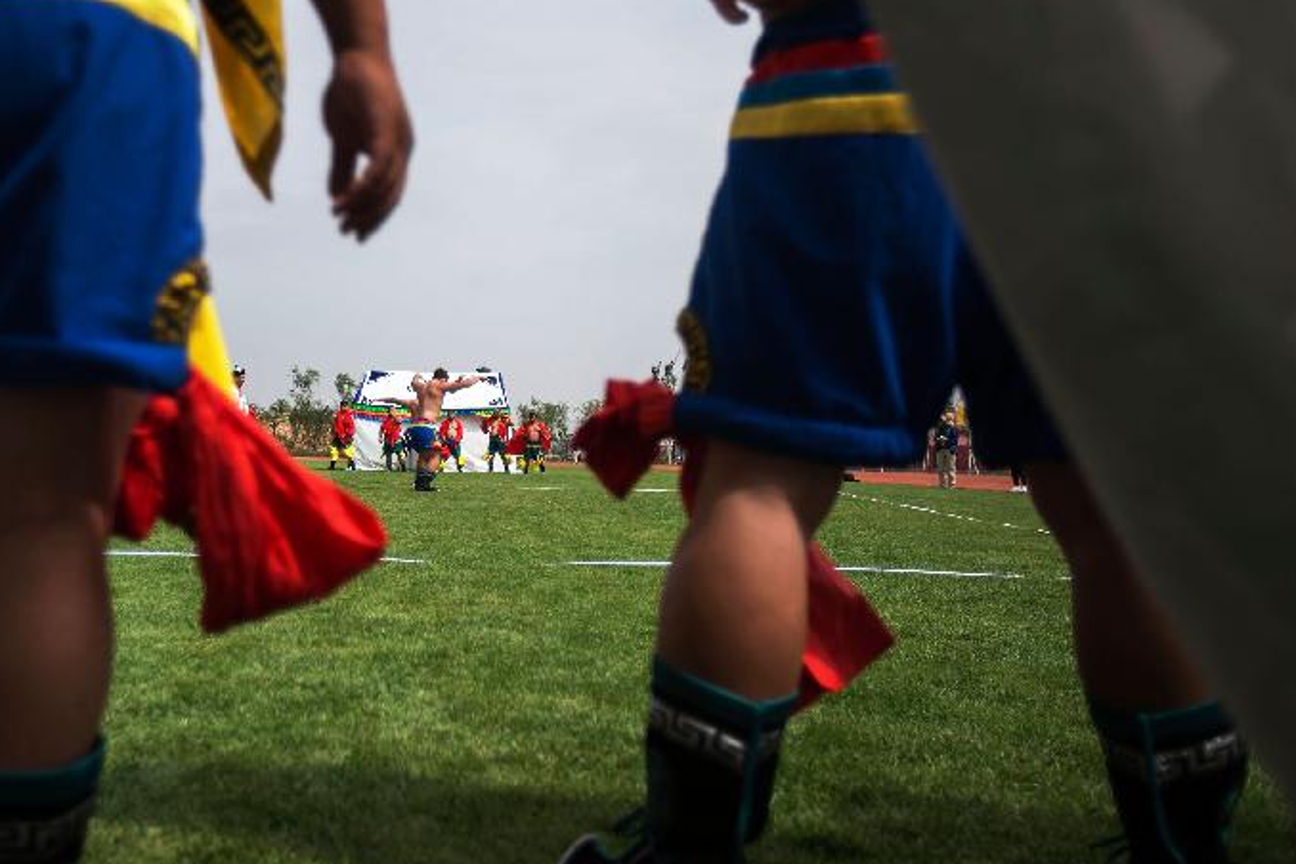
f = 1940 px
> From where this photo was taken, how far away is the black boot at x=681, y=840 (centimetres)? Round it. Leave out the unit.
199
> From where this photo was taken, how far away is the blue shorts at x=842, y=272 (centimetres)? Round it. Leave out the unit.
196
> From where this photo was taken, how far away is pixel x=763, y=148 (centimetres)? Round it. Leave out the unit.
202
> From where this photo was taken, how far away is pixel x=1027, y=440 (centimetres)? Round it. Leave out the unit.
204
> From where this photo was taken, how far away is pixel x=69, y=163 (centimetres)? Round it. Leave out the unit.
163
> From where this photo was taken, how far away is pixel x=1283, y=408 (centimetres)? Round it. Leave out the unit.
105
